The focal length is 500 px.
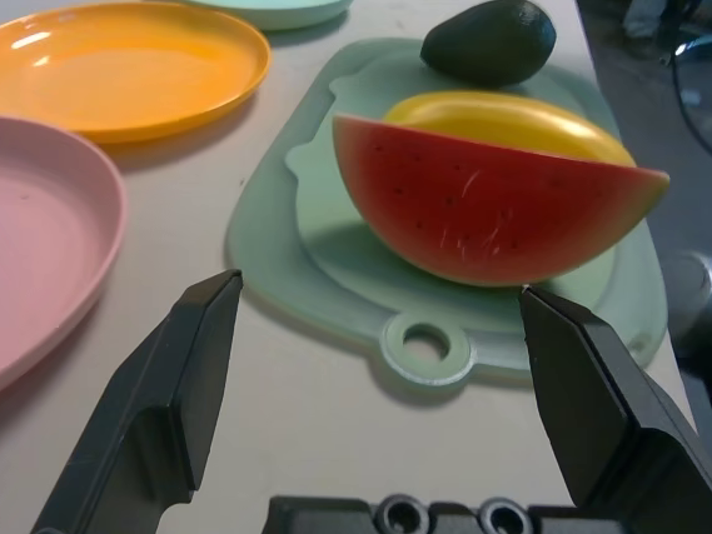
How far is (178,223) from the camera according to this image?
0.767 ft

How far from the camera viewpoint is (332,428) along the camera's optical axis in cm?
16.9

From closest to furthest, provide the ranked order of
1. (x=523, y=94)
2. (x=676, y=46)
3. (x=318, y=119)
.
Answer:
(x=318, y=119)
(x=523, y=94)
(x=676, y=46)

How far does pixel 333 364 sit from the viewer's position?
186 millimetres

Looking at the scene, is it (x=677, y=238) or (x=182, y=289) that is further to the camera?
(x=677, y=238)

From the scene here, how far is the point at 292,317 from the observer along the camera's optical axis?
200mm

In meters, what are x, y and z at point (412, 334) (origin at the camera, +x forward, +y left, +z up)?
(0.198, -0.022, -0.027)

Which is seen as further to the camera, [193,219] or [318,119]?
[318,119]

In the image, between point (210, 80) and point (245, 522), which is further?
point (210, 80)

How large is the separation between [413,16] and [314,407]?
41.0cm

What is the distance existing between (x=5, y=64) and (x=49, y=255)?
189 mm

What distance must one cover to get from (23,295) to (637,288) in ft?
0.848

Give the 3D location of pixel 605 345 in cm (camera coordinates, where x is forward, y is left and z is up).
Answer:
(9.5, -4.7, -1.5)

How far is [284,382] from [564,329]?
10.7 centimetres

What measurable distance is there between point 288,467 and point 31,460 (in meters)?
0.081

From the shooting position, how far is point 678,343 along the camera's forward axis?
452mm

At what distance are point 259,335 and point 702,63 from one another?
11.393 feet

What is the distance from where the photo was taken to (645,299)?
0.709 feet

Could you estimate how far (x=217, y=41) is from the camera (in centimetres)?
36.9

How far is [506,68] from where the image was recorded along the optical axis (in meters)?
0.345

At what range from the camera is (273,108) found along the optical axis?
0.319 meters

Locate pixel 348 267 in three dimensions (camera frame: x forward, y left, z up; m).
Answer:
(0.217, 0.003, 0.000)

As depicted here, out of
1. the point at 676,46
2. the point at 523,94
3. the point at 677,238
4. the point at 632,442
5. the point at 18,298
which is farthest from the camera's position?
the point at 676,46
